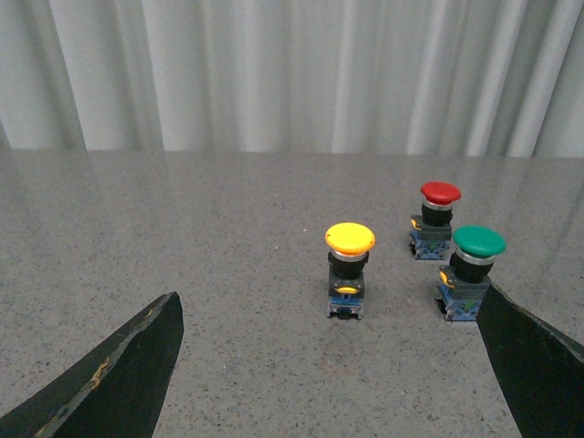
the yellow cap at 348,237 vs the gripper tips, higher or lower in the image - higher
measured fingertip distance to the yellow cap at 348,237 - 18.1 centimeters
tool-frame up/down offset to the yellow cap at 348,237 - 7.9 centimeters down
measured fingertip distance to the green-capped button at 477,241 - 21.7 centimeters
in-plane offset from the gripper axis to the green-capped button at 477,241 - 13.2 centimeters to the right; 7.9 centimeters down
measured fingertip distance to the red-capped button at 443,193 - 29.0 centimeters
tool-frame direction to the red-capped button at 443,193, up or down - down
